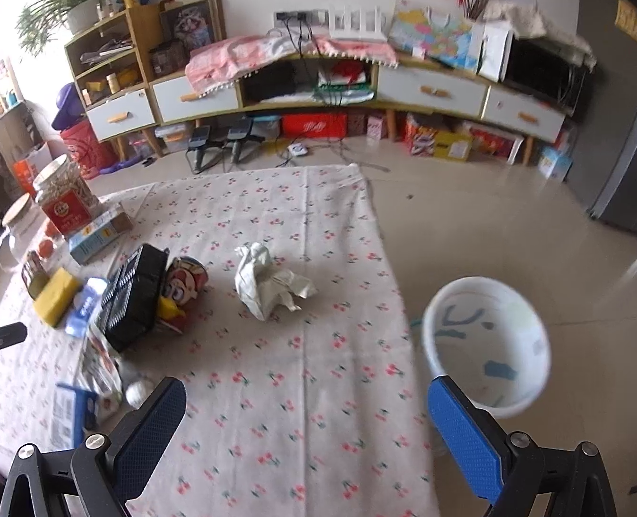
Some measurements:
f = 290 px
<question>Quick one: the spot at pixel x=406, y=508 or the spot at pixel x=461, y=407, which is farther out from the camera?</question>
<answer>spot at pixel x=406, y=508</answer>
<question>What's the camera's distance to the spot at pixel x=456, y=514? In millimeters, please. Just the number.</question>
<answer>362</answer>
<question>So is the spot at pixel x=398, y=335 further from the camera than 600 mm, would you say? Reply YES or NO.</question>
<answer>NO</answer>
<question>From where the camera is, is the spot at pixel x=525, y=194 the more distant one compared to the spot at pixel x=280, y=216? Reply YES or NO.</question>
<answer>YES</answer>
